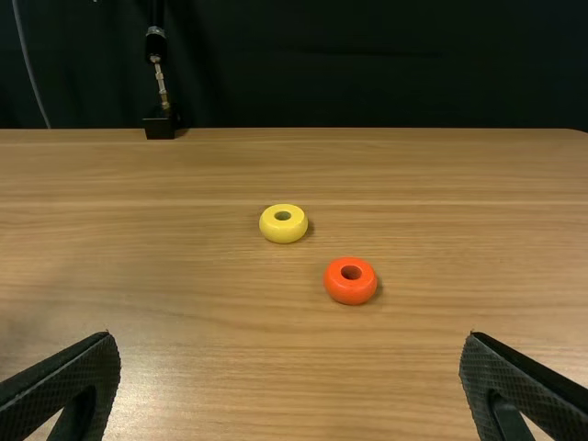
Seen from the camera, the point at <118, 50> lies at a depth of 65.6 centimetres.
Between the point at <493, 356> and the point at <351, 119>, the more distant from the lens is the point at <351, 119>.
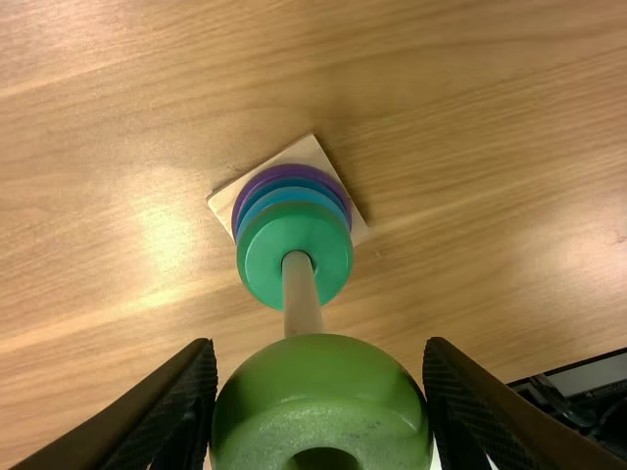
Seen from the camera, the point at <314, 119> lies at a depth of 26.2 centimetres.
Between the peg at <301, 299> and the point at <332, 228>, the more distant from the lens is the point at <332, 228>.
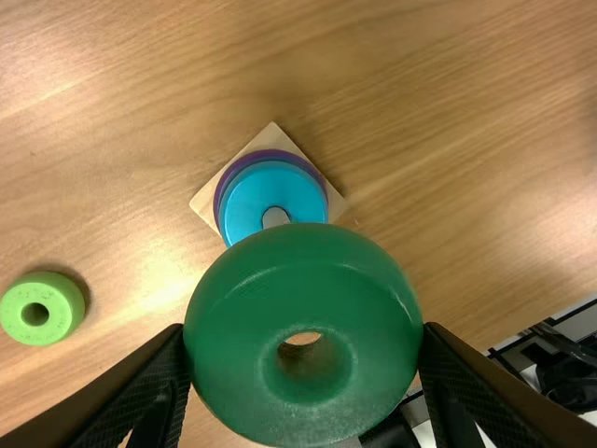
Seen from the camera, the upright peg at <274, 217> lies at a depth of 19.4 centimetres.
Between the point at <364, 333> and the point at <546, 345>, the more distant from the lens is the point at <546, 345>.
